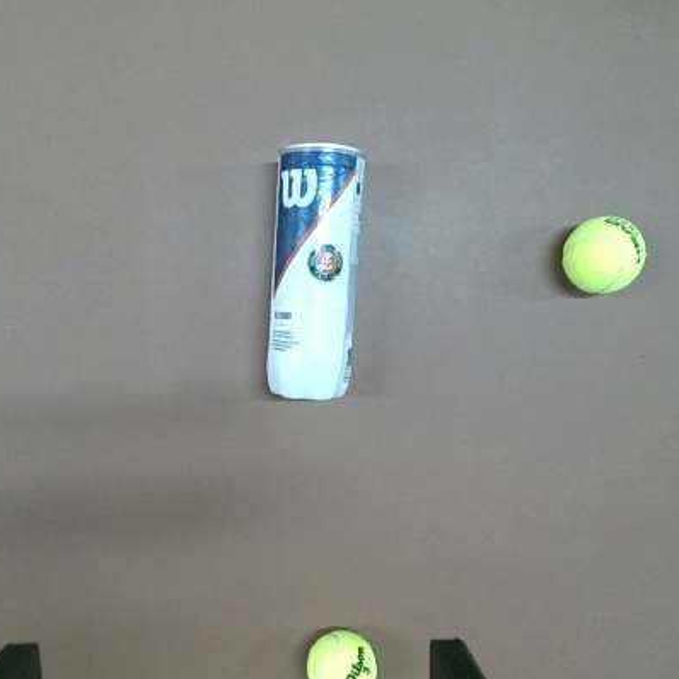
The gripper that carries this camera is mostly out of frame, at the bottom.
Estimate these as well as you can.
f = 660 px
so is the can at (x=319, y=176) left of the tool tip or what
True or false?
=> false
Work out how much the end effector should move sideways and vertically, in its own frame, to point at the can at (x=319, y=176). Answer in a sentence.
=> Move the gripper 2 inches to the right and 8 inches up.
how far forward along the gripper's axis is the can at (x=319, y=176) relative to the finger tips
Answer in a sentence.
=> Moving straight along its axis, the tool tip reaches the level of the can at (x=319, y=176) after 16 inches.
